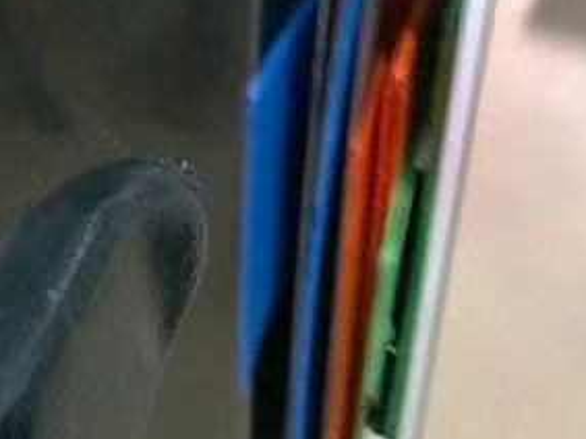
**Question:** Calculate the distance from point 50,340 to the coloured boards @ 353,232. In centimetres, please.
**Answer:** About 57.1cm, straight-line.

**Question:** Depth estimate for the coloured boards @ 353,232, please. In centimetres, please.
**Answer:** It's 63.4cm away.

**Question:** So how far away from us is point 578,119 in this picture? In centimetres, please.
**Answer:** Roughly 62.5cm.

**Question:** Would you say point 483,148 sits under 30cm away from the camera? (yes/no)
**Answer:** no

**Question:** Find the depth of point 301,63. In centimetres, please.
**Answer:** 57.4cm from the camera.

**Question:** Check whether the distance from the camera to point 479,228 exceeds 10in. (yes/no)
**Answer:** yes

